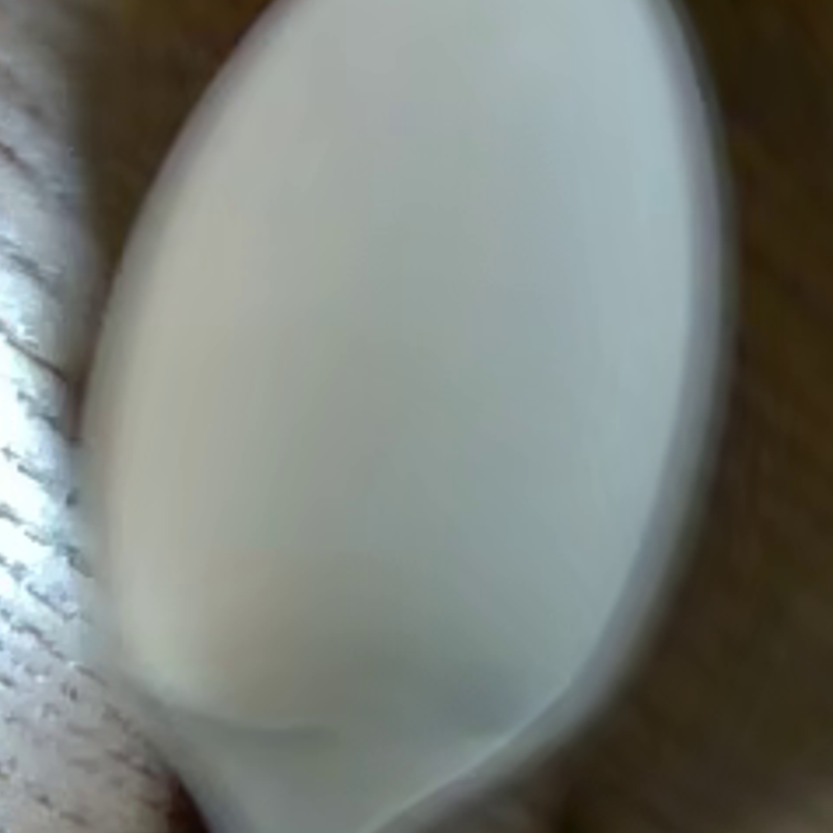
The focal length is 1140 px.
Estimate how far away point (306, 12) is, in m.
0.063
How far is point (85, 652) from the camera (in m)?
0.086
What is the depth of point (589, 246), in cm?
6.8
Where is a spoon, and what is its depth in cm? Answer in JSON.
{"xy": [404, 390], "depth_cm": 7.4}
